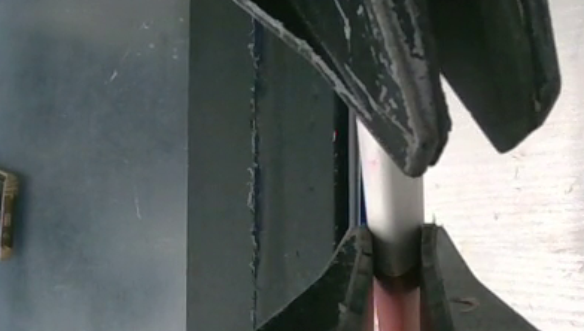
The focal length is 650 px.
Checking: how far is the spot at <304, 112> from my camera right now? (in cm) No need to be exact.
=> ~36 centimeters
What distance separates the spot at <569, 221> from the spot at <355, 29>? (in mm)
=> ~188 millimeters
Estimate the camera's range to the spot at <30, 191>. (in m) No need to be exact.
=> ~0.61 meters
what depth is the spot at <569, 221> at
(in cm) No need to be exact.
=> ~25 centimeters
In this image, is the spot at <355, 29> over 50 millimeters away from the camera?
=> Yes
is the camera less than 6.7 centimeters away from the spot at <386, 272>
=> No
